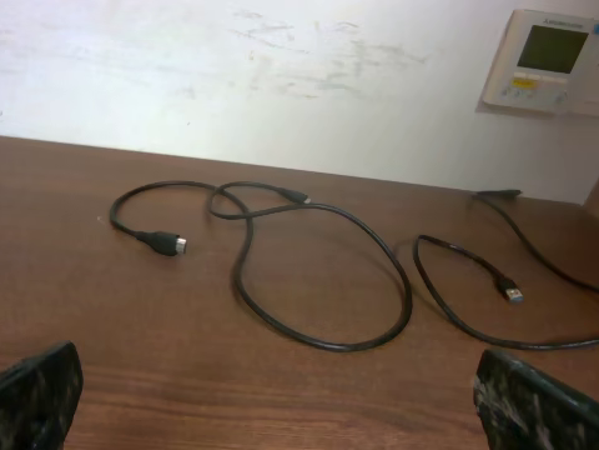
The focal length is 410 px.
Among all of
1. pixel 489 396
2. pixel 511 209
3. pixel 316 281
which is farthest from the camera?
pixel 511 209

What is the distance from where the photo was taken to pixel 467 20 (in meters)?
0.536

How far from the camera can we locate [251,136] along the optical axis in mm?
598

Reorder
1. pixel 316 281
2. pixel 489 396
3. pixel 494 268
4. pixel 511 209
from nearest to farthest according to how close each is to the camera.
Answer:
1. pixel 489 396
2. pixel 316 281
3. pixel 494 268
4. pixel 511 209

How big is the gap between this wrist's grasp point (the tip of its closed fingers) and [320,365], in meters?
0.230

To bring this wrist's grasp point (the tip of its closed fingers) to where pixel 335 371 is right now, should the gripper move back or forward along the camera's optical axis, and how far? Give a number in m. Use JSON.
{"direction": "forward", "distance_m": 0.215}

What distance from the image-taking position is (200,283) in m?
0.369

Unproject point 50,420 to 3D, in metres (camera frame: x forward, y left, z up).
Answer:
(0.081, 0.052, -0.041)

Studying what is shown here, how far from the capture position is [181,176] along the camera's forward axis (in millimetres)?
547

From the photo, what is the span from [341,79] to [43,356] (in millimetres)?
546

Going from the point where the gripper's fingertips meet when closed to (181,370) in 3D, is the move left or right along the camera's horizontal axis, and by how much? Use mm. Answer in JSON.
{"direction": "left", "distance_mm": 80}

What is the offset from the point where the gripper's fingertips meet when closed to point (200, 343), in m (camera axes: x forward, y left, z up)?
(0.216, 0.072, -0.057)

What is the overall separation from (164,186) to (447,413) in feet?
1.325

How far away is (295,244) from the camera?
452 mm

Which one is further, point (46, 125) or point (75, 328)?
point (46, 125)

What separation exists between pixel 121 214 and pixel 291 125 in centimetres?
27.3

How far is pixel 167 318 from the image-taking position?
32.6cm

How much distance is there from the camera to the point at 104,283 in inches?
13.67

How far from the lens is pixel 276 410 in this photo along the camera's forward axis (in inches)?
10.74

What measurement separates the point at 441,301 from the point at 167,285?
25.9 cm

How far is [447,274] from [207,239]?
0.263 meters

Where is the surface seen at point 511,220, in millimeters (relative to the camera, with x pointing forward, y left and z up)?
(592, -302, 6)

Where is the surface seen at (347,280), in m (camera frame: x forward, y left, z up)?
(0.411, -0.048, -0.056)

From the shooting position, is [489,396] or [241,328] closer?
[489,396]

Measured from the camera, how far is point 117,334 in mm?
303

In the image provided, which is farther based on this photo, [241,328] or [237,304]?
[237,304]

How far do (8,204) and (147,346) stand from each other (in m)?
0.267
